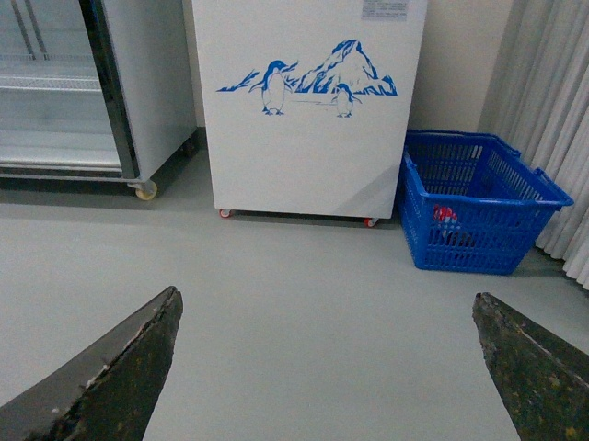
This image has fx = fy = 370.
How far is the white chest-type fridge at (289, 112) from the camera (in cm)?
89.7
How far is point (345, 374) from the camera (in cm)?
67.3
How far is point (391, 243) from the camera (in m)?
0.969
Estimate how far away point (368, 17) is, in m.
0.778
